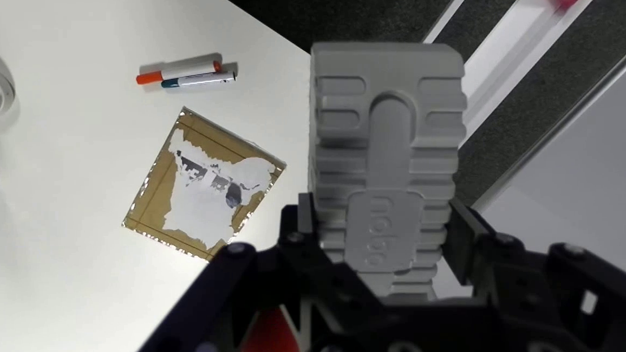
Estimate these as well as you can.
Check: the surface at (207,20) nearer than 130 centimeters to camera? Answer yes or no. yes
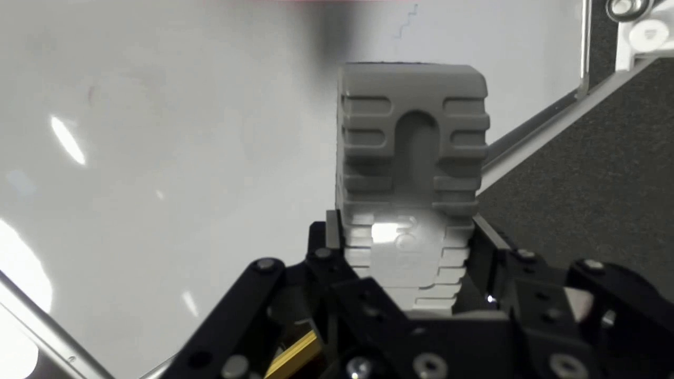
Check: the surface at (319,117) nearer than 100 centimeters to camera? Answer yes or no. yes
